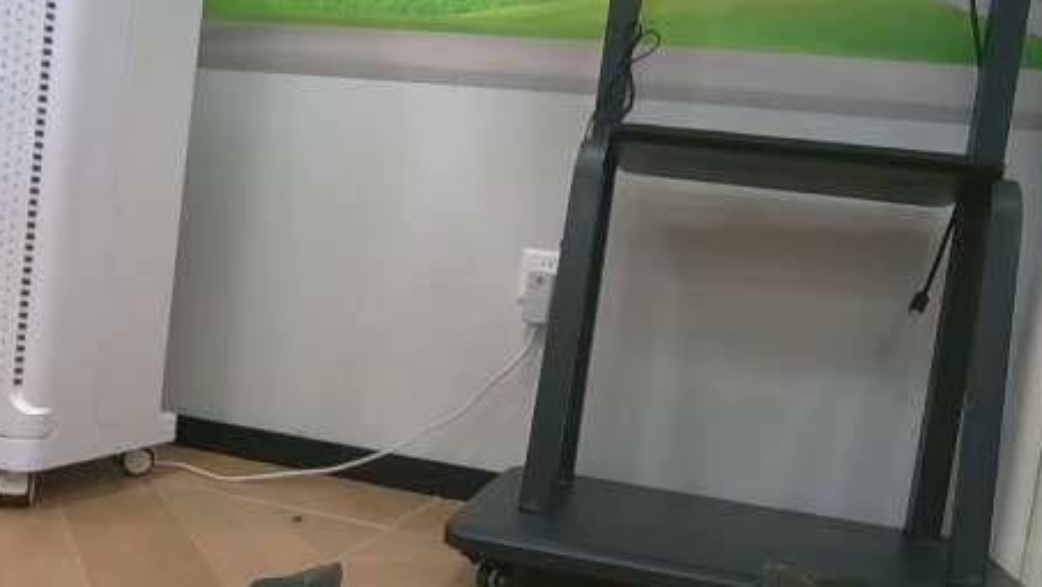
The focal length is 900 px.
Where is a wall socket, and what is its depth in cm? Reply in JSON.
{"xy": [539, 263], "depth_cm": 145.0}
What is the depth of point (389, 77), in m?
1.506
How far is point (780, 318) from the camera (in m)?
1.379
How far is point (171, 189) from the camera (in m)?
1.310
